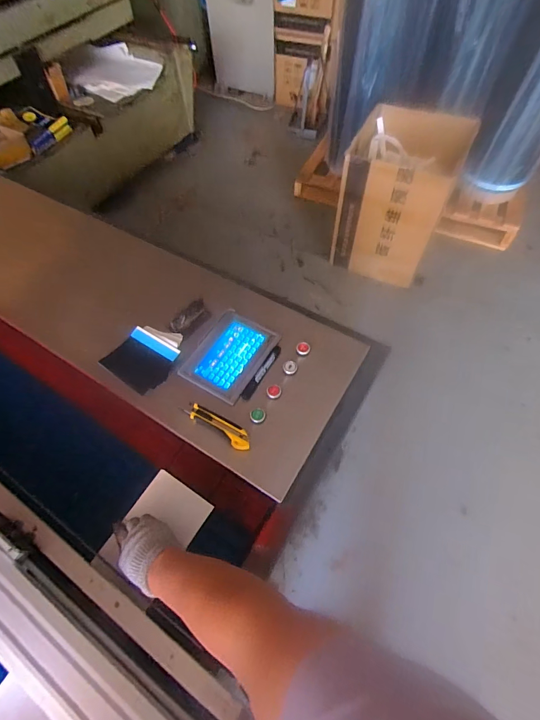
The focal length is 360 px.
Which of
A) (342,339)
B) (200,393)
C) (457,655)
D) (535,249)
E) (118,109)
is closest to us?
(200,393)

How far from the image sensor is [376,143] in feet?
5.688

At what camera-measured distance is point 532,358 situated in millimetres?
1679

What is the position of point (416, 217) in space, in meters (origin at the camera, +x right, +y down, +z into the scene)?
(0.620, -0.606, 1.542)

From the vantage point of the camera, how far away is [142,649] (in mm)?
474

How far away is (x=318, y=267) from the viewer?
192.1 centimetres

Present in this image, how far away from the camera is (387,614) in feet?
4.064

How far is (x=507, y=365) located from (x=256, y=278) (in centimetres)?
127.0

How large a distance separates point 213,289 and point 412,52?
66.79 inches

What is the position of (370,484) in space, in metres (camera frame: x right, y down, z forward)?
(0.378, 0.469, 1.367)

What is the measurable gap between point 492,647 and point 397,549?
0.371 meters

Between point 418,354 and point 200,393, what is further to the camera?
point 418,354

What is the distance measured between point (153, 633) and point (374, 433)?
1.128m

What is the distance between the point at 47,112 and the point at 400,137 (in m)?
2.043

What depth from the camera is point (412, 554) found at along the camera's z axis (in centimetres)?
130.2

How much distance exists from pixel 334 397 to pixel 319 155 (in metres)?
2.060

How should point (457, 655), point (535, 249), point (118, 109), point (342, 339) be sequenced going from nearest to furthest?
1. point (342, 339)
2. point (457, 655)
3. point (535, 249)
4. point (118, 109)

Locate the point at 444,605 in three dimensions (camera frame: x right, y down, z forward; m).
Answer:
(0.591, 0.832, 1.236)

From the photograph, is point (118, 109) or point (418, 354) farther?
point (118, 109)

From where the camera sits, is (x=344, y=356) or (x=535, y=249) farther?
(x=535, y=249)

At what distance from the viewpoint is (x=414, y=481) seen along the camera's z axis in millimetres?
1372

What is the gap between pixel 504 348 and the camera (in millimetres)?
1736

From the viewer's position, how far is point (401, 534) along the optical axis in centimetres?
132.3
